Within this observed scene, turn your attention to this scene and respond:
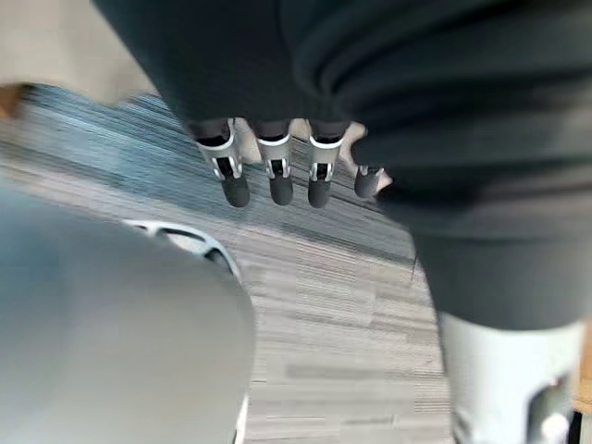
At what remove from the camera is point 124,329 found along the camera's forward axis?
9.5cm

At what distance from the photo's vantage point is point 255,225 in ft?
1.989

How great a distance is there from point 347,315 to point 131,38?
712 mm

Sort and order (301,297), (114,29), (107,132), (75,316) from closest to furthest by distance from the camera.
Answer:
(114,29) < (75,316) < (107,132) < (301,297)

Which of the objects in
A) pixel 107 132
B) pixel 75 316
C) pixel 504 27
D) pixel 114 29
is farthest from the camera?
pixel 107 132

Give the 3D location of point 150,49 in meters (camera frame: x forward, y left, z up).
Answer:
(0.067, 0.037, 0.043)

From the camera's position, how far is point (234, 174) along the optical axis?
0.509 ft

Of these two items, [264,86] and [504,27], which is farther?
[264,86]

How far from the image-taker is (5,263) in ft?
0.269

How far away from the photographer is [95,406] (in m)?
0.083

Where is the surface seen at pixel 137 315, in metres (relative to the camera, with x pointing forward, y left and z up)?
(0.099, 0.059, -0.030)

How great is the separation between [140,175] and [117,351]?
52.0cm

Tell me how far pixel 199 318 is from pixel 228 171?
0.255 feet

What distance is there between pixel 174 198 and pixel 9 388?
1.695 feet

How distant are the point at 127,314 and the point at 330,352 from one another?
66.9 centimetres

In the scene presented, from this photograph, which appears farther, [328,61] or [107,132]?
[107,132]

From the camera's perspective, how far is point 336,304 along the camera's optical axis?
0.695 meters

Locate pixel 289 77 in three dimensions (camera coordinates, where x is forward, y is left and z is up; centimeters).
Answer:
(7.2, 0.4, 3.9)

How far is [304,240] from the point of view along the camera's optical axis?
65.4 cm

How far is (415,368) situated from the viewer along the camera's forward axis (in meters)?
0.815

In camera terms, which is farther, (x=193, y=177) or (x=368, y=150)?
(x=193, y=177)

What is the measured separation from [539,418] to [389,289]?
0.735 m

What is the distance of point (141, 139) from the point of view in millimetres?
526
